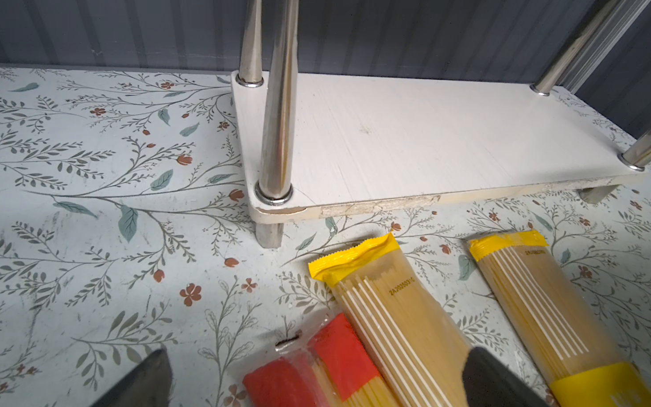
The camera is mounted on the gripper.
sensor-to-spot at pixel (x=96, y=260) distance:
23.9 cm.
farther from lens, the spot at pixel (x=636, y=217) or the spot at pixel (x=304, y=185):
The spot at pixel (x=636, y=217).
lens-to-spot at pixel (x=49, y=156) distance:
29.0 cm.
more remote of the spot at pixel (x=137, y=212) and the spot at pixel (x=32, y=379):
The spot at pixel (x=137, y=212).
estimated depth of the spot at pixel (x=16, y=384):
18.3 cm.
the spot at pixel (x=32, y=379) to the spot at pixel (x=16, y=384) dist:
0.8 cm.
